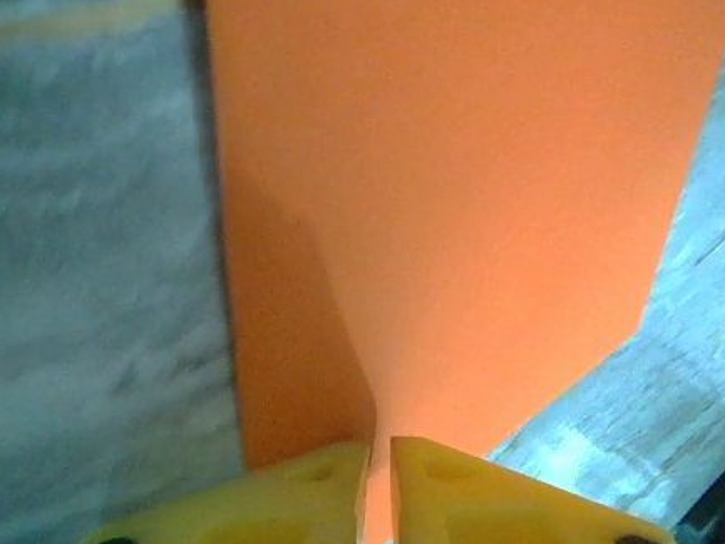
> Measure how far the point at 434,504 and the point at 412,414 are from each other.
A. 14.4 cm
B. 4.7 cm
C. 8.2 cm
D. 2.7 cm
D
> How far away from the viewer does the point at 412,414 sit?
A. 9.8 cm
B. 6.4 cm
A
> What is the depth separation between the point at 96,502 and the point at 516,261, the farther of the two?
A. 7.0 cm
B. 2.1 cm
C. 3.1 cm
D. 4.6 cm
C
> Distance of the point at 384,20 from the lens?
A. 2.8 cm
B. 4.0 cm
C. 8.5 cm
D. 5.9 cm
D
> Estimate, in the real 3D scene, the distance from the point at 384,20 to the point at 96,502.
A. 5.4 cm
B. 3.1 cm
A
